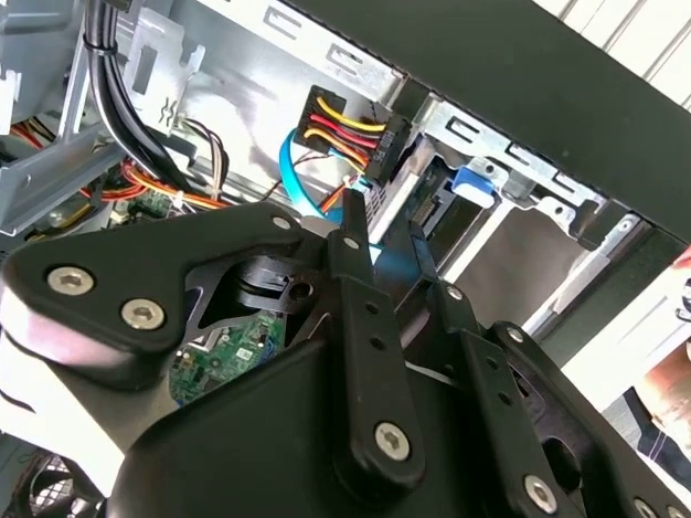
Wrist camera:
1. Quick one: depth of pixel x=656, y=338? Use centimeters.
roughly 41.8 centimetres
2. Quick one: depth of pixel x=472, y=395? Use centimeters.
roughly 8.6 centimetres
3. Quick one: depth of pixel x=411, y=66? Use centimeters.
roughly 13.7 centimetres
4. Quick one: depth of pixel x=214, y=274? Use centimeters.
roughly 9.4 centimetres
